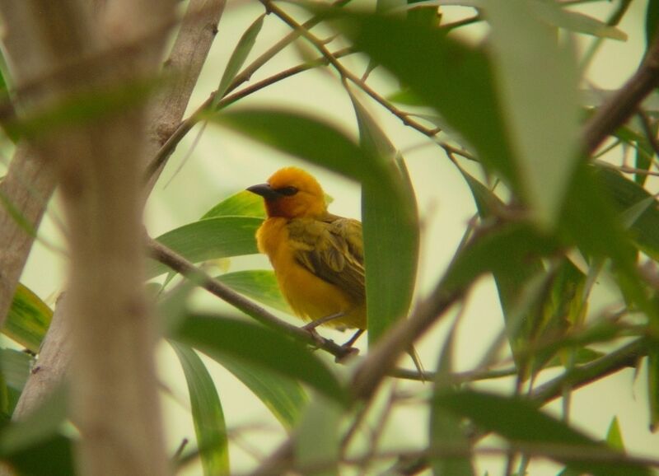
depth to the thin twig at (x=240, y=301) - 0.63 metres
